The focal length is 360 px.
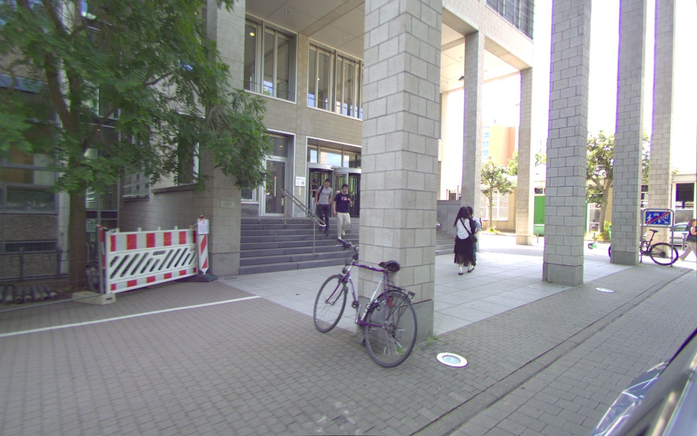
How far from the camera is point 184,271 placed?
7.28 metres

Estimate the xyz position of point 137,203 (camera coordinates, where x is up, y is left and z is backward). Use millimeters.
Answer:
(392, 7990, -13957)

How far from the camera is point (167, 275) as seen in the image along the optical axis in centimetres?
687

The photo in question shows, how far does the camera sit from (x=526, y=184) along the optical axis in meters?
18.7

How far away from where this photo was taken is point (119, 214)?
56.4ft

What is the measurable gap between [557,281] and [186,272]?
7.77m

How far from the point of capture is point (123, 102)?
14.8 ft

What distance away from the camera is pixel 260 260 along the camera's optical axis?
9014 mm

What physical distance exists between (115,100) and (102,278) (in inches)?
150

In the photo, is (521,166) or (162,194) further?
(521,166)

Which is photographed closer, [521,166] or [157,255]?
[157,255]

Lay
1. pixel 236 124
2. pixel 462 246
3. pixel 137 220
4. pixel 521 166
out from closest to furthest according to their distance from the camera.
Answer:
1. pixel 236 124
2. pixel 462 246
3. pixel 137 220
4. pixel 521 166

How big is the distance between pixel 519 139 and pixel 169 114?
59.2 feet

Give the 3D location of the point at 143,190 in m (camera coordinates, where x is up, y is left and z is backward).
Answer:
(0.87, 7.67, -13.81)

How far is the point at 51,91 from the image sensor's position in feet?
14.4

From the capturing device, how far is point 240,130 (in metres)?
6.08

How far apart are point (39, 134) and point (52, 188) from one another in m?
0.69

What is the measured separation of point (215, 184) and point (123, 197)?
10854 mm

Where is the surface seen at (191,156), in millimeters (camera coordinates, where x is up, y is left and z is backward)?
(1039, 2882, -6839)

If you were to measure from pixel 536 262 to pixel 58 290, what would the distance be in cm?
1191

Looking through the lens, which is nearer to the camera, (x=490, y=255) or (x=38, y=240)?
(x=38, y=240)

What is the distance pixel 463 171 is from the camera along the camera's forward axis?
15.4 metres

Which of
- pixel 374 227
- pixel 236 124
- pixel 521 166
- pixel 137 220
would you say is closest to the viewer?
pixel 374 227
